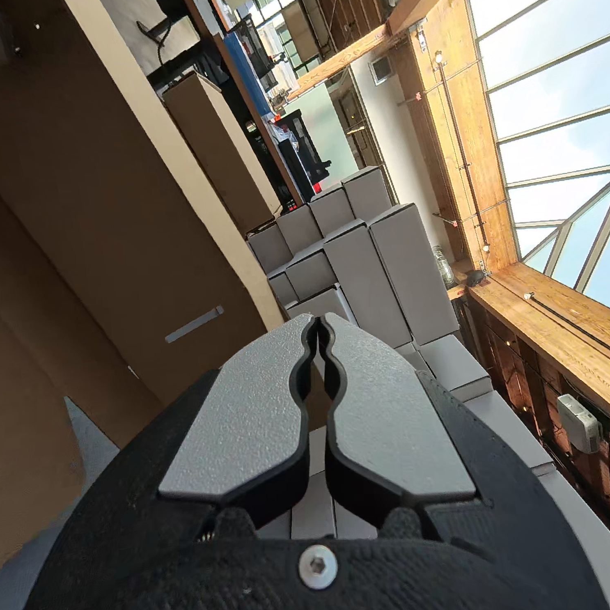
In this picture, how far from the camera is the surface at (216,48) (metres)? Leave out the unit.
1.569
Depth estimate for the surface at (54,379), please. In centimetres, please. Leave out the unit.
15.9
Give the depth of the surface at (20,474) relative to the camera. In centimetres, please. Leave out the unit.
14.4
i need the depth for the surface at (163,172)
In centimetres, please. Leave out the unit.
17.4
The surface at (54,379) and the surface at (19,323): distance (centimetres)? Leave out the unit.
3.1
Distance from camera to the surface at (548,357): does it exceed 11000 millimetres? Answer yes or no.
No
